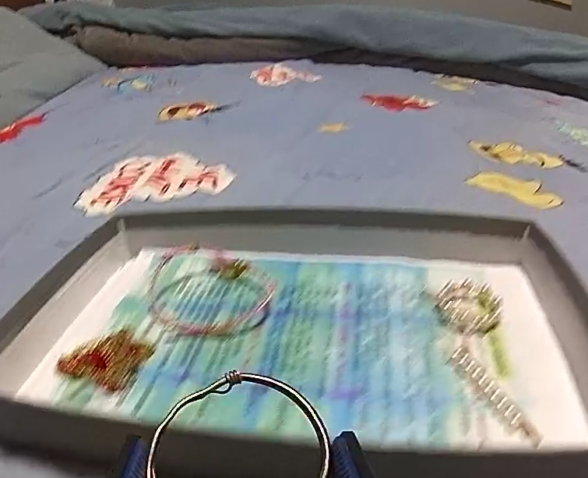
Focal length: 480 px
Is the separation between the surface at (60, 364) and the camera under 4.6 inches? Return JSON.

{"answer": false}

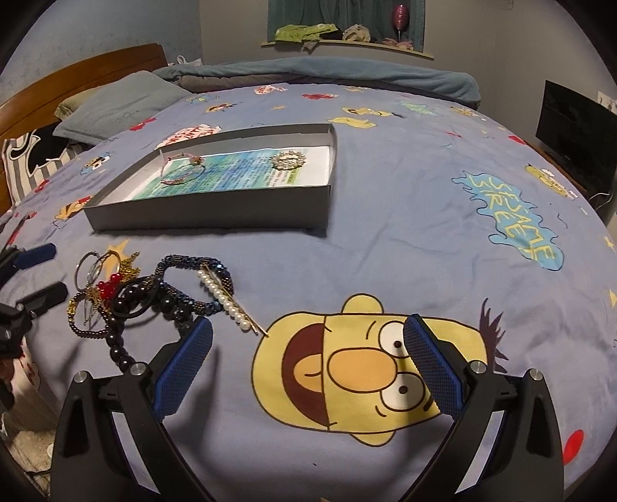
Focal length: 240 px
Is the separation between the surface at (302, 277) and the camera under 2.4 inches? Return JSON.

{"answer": false}

